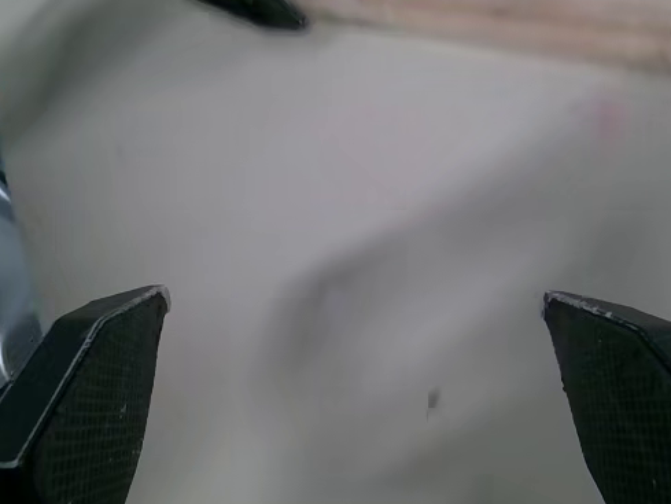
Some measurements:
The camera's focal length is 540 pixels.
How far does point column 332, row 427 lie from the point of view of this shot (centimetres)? ~13.3 centimetres
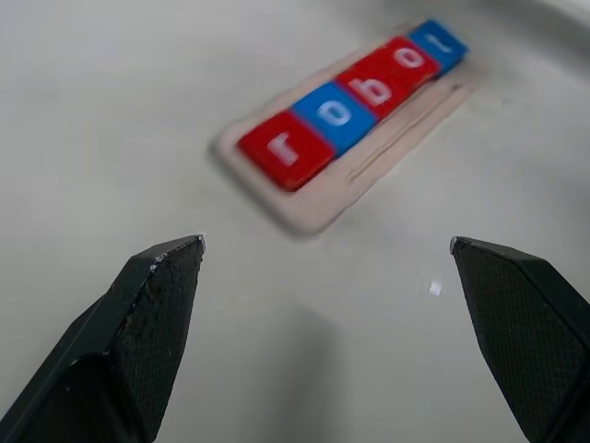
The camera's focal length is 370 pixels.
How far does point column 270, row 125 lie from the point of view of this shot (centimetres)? ~15.8 centimetres
